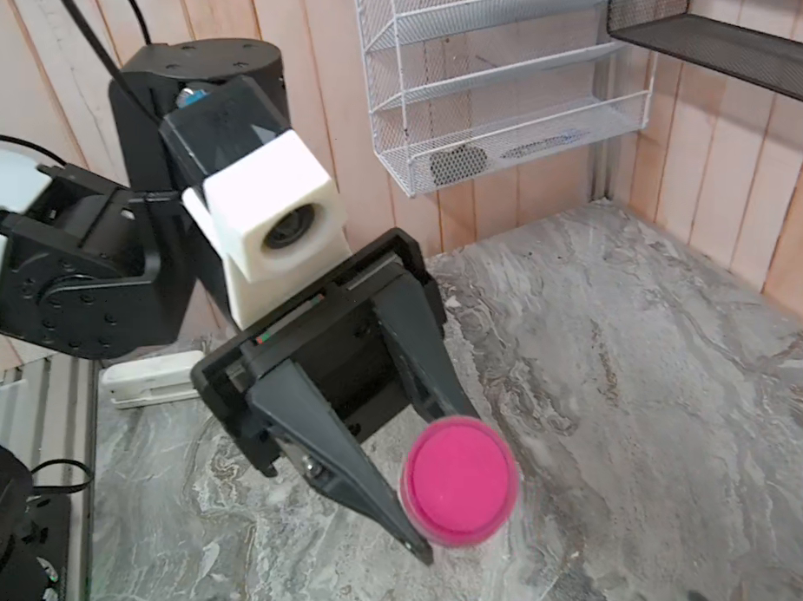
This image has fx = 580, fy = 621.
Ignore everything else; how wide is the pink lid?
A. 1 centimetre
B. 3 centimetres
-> B. 3 centimetres
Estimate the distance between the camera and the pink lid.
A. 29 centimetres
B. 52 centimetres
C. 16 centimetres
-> C. 16 centimetres
